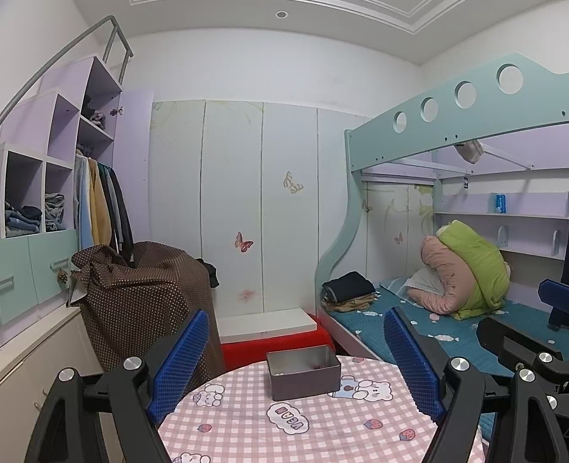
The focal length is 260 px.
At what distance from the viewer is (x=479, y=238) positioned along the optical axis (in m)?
1.391

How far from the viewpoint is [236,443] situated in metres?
0.328

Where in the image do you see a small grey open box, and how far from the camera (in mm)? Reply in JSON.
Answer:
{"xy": [304, 374], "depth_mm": 453}

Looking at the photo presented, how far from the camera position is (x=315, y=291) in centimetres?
186.1

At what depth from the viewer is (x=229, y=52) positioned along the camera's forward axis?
163.4 centimetres

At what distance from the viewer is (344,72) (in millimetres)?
1872

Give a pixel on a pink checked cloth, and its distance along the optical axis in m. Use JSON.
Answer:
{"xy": [297, 445], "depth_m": 0.324}

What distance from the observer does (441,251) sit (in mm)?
1495

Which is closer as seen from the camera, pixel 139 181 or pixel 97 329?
pixel 97 329

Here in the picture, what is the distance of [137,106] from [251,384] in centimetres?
174.2

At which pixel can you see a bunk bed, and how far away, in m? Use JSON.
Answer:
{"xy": [445, 326], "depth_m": 1.202}

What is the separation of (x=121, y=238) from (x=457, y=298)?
6.565 feet

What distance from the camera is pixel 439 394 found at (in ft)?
0.199

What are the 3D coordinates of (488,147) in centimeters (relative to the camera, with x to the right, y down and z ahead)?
(101.6, -44.1, 96.8)

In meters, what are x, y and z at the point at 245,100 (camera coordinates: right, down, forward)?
(-0.284, -0.937, 1.690)

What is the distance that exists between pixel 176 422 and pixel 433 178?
243.6 centimetres

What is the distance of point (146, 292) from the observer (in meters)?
0.864

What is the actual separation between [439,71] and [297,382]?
9.035ft

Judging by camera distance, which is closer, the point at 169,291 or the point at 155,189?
the point at 169,291

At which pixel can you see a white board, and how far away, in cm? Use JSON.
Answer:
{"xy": [272, 331], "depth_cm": 148.4}

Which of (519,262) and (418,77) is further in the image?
(418,77)
